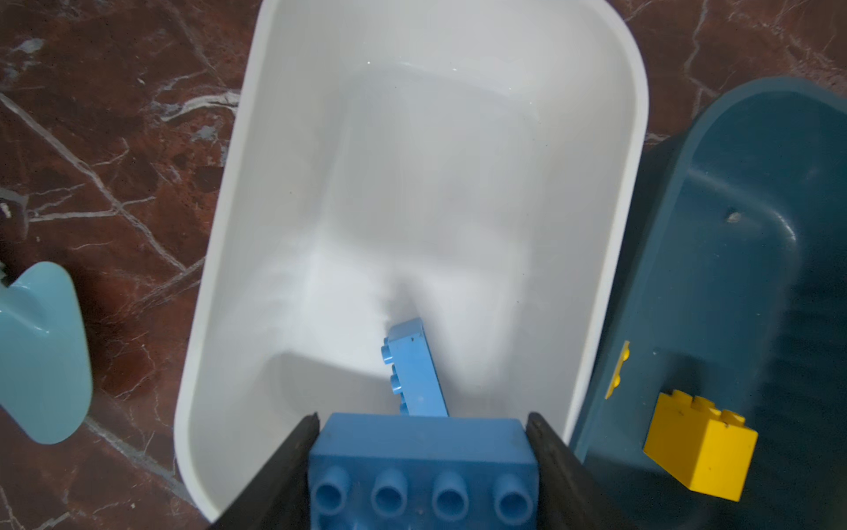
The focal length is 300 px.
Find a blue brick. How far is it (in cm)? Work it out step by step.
Pixel: (398, 471)
Endpoints: (308, 471), (537, 471)
Size in the image = 537 - 308 = 229 px
Actual size ≈ 5.4 cm
Distance from the camera = focal length × actual size / size in the image = 300 × 5.4 / 229 = 7.1 cm
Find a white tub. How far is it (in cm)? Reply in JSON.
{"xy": [439, 133], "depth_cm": 18.1}
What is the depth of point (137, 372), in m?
0.18
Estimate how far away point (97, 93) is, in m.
0.17
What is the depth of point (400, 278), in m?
0.18
